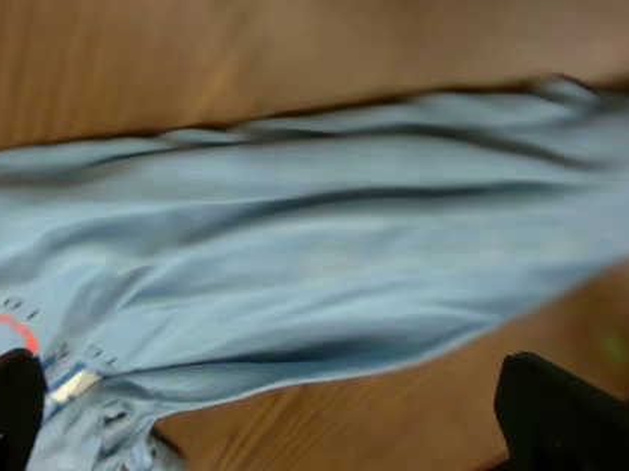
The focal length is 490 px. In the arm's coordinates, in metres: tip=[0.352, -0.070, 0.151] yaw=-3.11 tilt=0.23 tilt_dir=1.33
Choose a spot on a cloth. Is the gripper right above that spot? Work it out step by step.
Cloth: at (211, 266)
Spot straight below the gripper: (294, 65)
Error right in the picture ~ -0.045 m
Error up in the picture ~ -0.124 m
Picture right, in the arm's axes = (cos(yaw), sin(yaw)) = (cos(-3.11), sin(-3.11)) = (-1.000, -0.032)
Picture up, in the arm's axes = (-sin(yaw), cos(yaw)) = (0.032, -1.000)
Move = error right * picture right + error up * picture up = -0.045 * (-1.000, -0.032) + (-0.124) * (0.032, -1.000) = (0.041, 0.125) m
Target = tip + move = (0.352, -0.070) + (0.041, 0.125) = (0.393, 0.055) m
Length of the move = sqrt(0.041**2 + 0.125**2) = 0.132 m
Lined up (within 0.02 m)? 0.132 >= 0.02, so no
